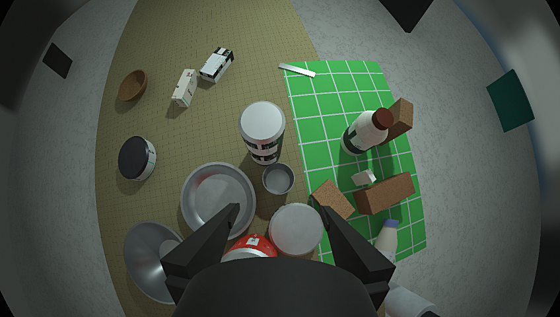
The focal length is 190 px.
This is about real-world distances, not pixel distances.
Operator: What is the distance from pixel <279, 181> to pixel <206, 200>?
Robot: about 130 mm
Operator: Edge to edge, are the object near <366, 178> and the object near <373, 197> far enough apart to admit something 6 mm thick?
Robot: yes
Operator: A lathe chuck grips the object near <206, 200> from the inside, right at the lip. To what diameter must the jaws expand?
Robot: about 118 mm
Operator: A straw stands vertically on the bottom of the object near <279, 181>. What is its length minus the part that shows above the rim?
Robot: about 38 mm
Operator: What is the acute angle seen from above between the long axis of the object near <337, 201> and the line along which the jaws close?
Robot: about 49°
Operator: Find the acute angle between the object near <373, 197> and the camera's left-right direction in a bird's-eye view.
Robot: about 18°
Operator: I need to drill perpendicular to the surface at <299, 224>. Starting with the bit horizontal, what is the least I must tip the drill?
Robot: about 90°
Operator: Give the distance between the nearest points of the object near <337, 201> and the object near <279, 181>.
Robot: about 36 mm
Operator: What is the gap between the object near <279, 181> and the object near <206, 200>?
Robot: about 17 mm
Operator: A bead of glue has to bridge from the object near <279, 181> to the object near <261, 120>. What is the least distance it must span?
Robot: about 5 mm
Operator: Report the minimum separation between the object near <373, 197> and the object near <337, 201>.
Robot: about 11 mm
